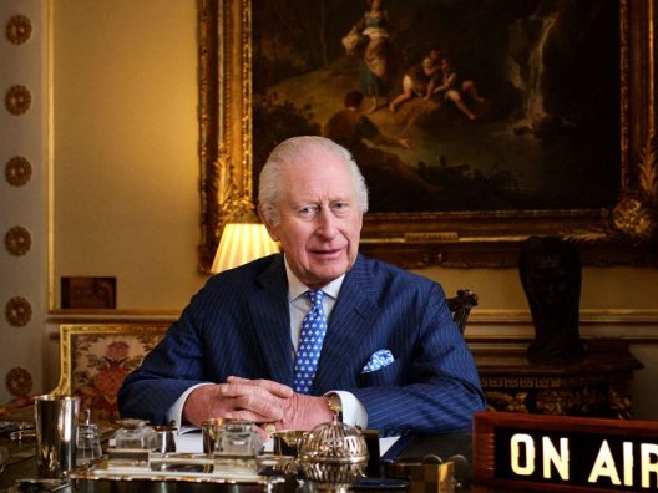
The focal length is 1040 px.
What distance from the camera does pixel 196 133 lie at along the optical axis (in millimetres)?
5817

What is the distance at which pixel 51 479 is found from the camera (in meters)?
1.94

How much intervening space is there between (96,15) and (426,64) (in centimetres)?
197

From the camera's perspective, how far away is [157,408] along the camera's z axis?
267 centimetres

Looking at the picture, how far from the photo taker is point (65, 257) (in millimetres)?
6009

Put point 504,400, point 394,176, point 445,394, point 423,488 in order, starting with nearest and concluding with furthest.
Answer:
point 423,488, point 445,394, point 504,400, point 394,176

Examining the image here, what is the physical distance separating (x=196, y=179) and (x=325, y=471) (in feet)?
13.7

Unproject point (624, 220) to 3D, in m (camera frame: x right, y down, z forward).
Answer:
(1.45, -0.13, 5.08)

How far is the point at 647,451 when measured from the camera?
5.70 feet

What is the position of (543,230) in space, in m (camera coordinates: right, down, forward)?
(1.08, -0.08, 5.21)

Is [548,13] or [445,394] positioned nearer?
[445,394]

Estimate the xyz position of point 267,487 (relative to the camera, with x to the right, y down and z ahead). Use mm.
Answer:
(-104, 407, 1745)

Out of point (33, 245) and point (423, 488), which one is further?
point (33, 245)

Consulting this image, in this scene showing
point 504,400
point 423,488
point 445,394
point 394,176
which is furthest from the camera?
point 394,176

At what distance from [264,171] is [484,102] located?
254cm

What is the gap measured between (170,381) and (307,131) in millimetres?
3002

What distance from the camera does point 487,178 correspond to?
5.30 metres

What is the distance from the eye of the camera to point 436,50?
5359mm

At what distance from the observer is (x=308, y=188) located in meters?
2.91

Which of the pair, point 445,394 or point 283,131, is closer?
point 445,394

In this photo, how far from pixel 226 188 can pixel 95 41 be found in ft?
3.91

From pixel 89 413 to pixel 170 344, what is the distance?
33.4 inches

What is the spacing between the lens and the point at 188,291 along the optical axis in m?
5.79
